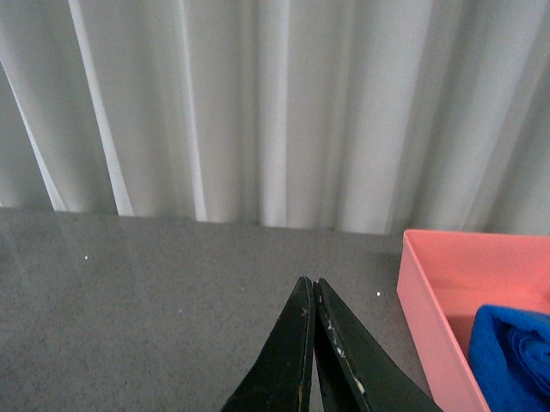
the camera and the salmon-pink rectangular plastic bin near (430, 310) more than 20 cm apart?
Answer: Yep.
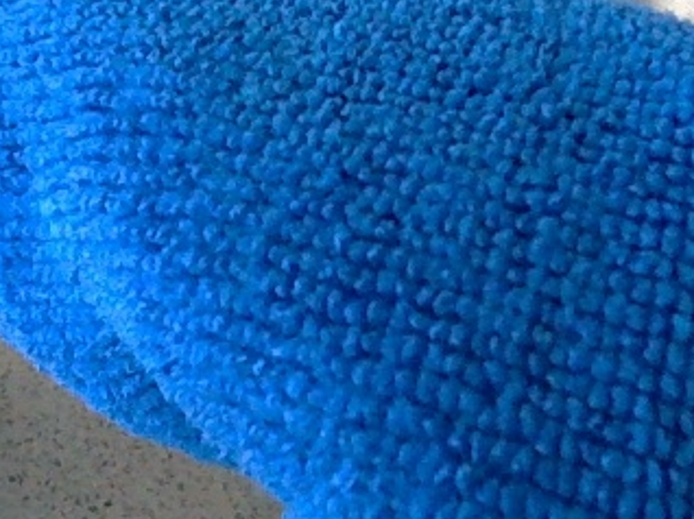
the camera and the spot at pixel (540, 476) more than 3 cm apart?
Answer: Yep.
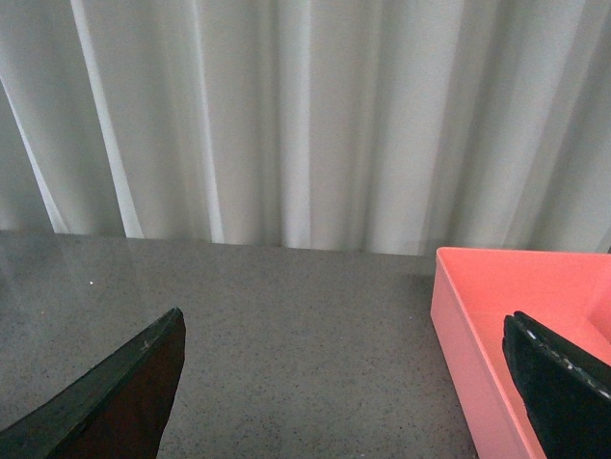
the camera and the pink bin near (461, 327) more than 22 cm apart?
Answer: Yep.
